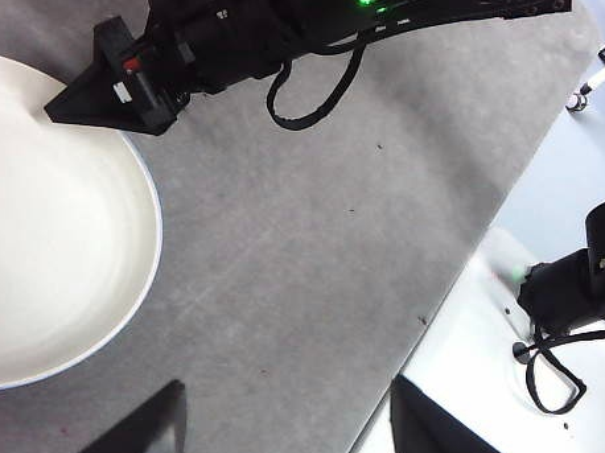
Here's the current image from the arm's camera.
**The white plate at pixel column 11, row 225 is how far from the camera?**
The depth of the white plate is 34.2 centimeters.

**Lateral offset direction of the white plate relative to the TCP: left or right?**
Relative to my fingers, the white plate is on my left.

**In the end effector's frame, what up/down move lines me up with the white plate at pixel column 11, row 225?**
The up/down offset of the white plate at pixel column 11, row 225 from the tool axis, in the gripper frame, is 3.5 centimeters down.

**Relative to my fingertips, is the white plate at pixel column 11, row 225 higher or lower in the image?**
In the image, the white plate at pixel column 11, row 225 appears higher than the fingertips.

